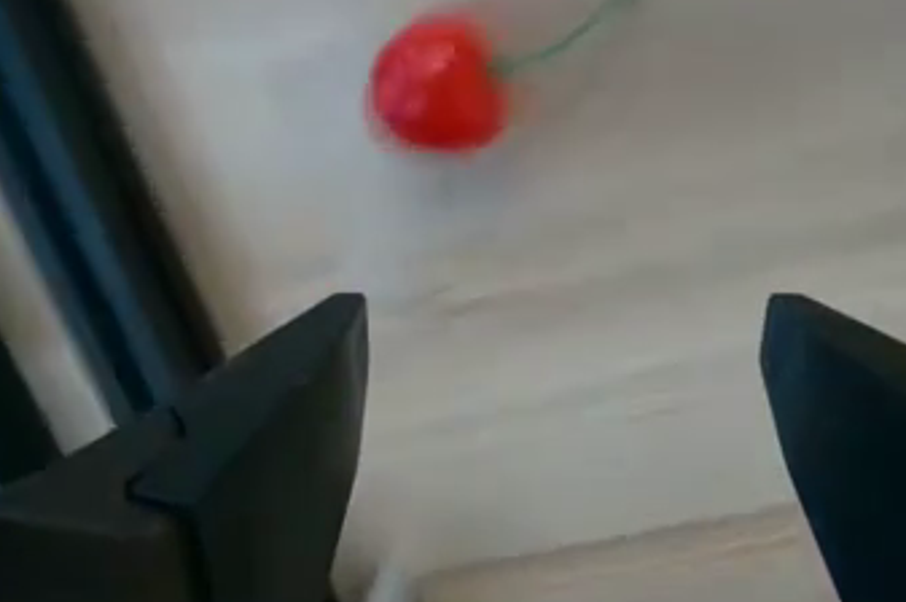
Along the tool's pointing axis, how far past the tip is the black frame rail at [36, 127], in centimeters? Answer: 7.5 centimeters.
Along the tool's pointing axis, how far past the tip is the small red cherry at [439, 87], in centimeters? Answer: 6.4 centimeters.
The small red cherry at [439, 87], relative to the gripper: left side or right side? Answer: Left.
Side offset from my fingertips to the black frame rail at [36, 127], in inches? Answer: Left: 4.2 inches.
